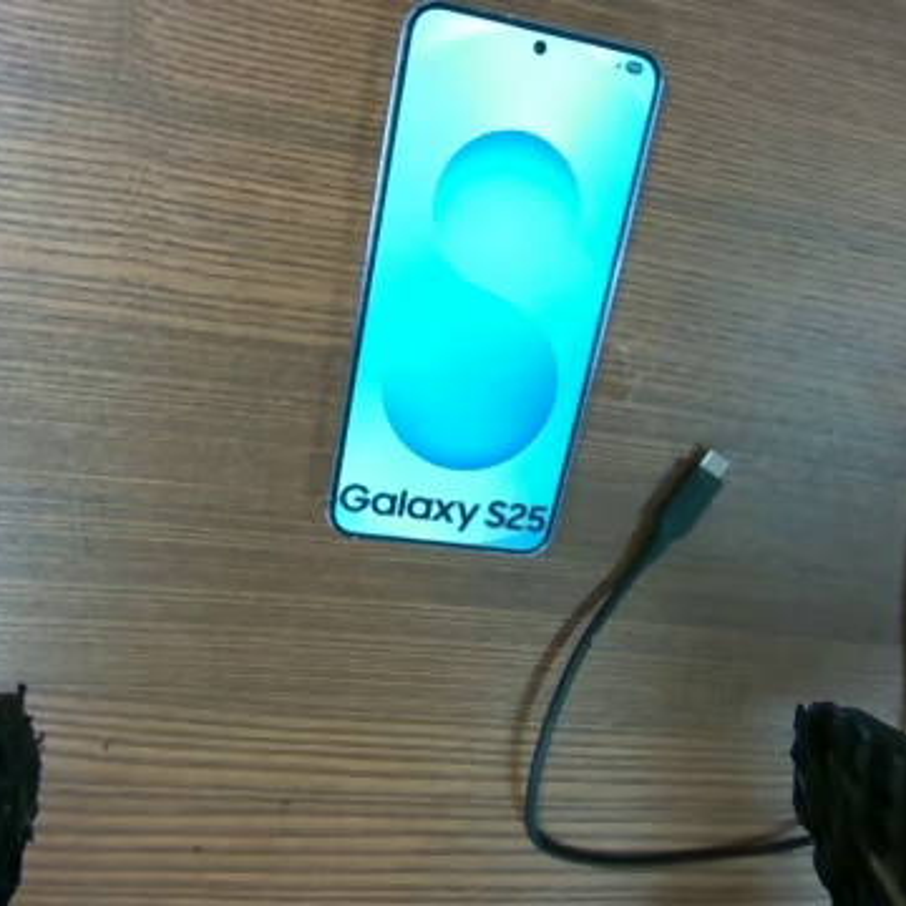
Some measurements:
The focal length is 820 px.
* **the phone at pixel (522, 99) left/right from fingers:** right 2.4 cm
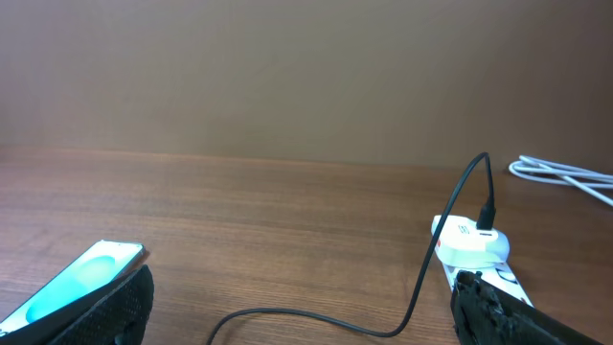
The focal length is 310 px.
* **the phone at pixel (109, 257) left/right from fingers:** left 23.3 cm
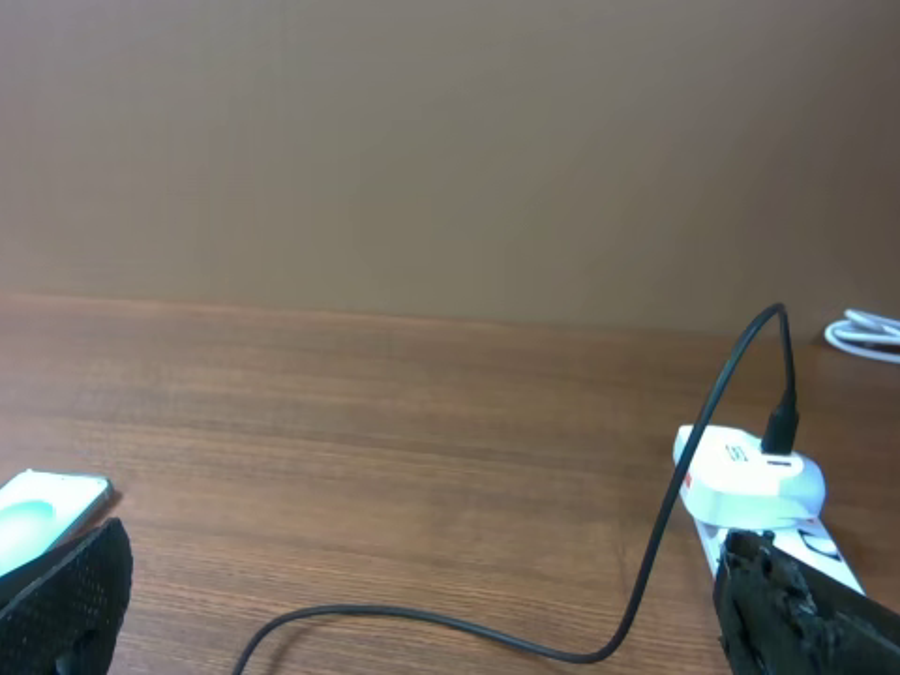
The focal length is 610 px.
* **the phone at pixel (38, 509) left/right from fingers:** left 23.4 cm
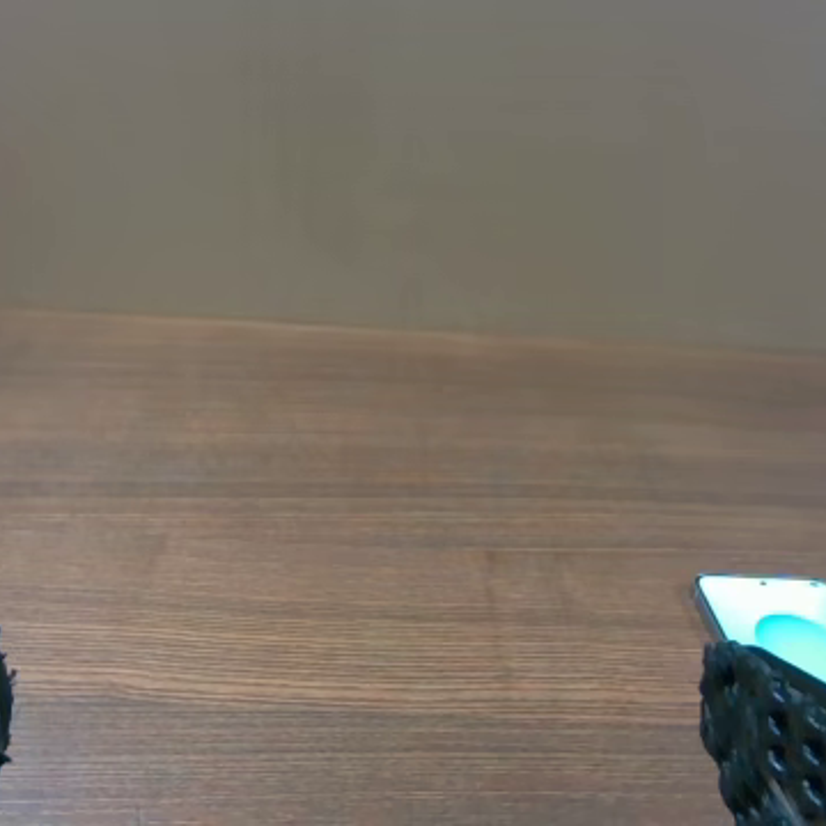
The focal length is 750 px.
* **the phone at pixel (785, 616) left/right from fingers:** right 19.6 cm
